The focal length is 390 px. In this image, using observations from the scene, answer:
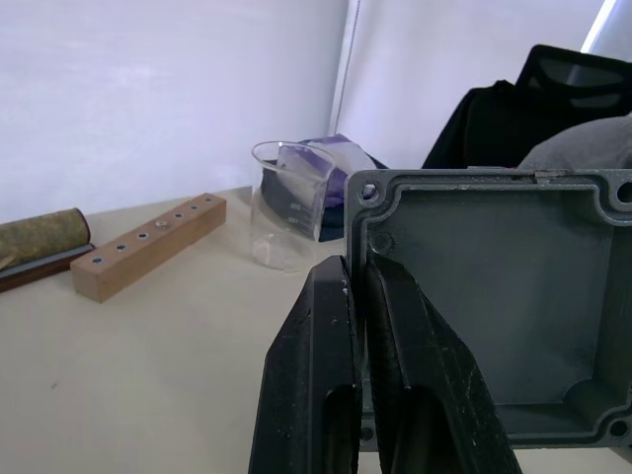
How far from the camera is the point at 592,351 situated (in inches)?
4.29

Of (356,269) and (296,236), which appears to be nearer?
(356,269)

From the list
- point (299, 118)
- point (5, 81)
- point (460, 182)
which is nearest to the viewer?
point (460, 182)

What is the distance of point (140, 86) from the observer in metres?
0.596

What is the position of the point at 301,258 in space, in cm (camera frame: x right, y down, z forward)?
(-1.8, 2.5, 44.3)

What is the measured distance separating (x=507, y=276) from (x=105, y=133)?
63.6cm

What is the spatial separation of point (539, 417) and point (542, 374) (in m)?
0.012

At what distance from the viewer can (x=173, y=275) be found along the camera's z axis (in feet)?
1.343

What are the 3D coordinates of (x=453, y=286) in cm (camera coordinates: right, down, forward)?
(3.7, 1.4, 10.5)

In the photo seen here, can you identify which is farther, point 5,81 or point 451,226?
point 5,81

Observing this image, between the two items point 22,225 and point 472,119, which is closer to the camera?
point 22,225

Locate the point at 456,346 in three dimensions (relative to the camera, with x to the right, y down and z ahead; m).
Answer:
(0.023, 0.018, 0.064)

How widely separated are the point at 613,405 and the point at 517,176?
68 mm

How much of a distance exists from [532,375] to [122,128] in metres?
0.651

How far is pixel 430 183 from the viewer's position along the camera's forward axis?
92mm

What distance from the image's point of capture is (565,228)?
0.333 feet

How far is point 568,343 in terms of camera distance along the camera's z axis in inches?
4.25

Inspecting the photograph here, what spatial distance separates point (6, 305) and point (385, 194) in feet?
1.256

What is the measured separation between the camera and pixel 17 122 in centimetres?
50.5

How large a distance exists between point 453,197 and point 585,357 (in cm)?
6.2

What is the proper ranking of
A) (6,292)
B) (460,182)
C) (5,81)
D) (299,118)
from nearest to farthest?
(460,182)
(6,292)
(5,81)
(299,118)

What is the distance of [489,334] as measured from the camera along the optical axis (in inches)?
4.24

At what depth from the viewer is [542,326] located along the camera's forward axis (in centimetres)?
10.7
